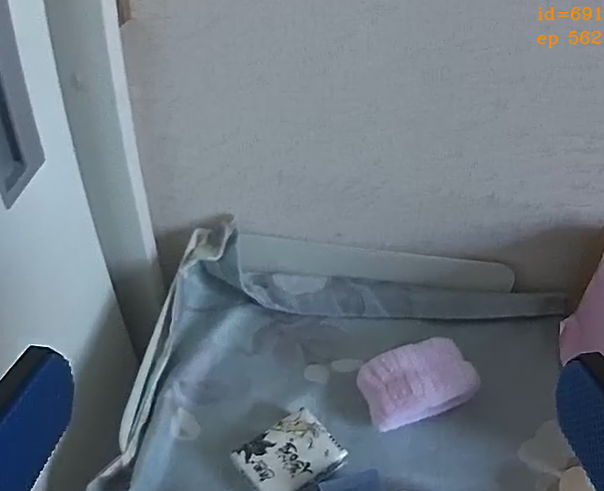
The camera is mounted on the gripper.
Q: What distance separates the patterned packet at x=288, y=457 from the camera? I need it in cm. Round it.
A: Estimated at 38 cm.
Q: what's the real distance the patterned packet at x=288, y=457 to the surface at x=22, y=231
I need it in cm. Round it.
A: roughly 24 cm
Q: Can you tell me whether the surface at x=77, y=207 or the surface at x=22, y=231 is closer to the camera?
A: The nearer one is the surface at x=22, y=231.
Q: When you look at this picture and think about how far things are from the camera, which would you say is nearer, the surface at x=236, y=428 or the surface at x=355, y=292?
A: Pretty sure it's the surface at x=236, y=428.
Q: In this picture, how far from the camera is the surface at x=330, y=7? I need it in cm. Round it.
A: Roughly 34 cm from the viewpoint.
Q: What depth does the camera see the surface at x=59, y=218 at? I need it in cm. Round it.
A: The camera is 40 cm from the surface at x=59, y=218.
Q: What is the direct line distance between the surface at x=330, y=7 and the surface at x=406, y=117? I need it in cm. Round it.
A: Approximately 9 cm.
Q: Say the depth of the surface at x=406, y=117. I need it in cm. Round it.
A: 39 cm, roughly.
